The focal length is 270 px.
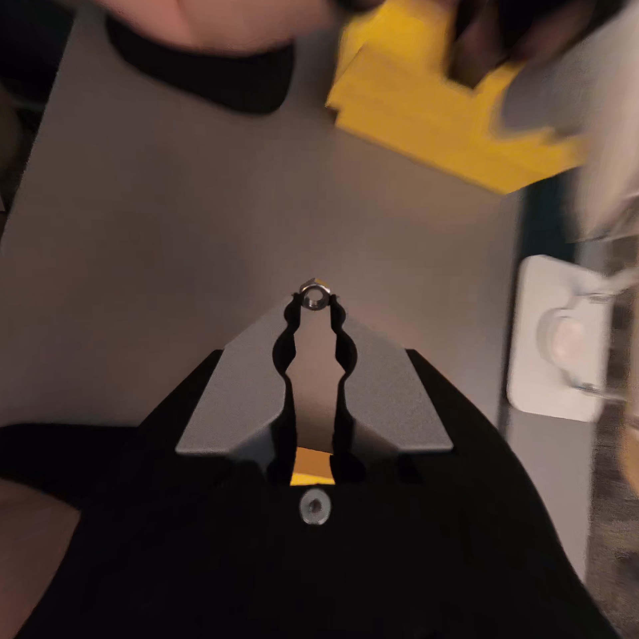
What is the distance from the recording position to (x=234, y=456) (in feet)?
0.21

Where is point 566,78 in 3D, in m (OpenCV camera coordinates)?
(0.087, -0.085, 0.094)

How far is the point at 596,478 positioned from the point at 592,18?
2008mm

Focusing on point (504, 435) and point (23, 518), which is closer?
point (23, 518)

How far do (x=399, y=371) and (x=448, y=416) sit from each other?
0.75 inches

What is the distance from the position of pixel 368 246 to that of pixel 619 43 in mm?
259

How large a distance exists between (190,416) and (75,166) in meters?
0.33

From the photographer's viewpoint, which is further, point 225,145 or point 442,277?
point 442,277

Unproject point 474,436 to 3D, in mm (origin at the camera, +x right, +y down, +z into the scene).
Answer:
(38, 29, 66)

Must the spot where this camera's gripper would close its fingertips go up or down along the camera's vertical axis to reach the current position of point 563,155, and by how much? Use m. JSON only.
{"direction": "up", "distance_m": 0.166}

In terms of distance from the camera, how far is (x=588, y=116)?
0.09m

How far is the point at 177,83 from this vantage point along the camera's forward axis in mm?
284

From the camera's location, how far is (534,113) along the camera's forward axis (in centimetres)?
11.1

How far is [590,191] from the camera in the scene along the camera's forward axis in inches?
3.84

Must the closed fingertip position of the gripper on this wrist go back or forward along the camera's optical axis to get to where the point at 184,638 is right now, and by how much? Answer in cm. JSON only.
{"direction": "back", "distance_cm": 11.6}

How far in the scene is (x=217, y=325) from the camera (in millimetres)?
287

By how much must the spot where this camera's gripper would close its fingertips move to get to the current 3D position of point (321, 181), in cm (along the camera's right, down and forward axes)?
(0.4, -15.3, 17.1)

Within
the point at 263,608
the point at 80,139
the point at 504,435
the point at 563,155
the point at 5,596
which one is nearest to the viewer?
the point at 263,608

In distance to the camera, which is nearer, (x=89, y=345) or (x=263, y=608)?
(x=263, y=608)

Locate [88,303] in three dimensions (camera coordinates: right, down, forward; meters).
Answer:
(-0.224, -0.015, 0.260)

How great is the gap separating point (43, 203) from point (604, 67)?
1.289ft

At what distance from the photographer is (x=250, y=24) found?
20.4 centimetres

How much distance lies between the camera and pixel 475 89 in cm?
34.5

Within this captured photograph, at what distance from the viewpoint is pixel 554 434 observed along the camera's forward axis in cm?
38.5

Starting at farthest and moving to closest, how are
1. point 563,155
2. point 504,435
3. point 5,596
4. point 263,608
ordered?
point 504,435 → point 563,155 → point 5,596 → point 263,608

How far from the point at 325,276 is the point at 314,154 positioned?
5.86 inches

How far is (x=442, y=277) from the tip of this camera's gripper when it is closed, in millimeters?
266
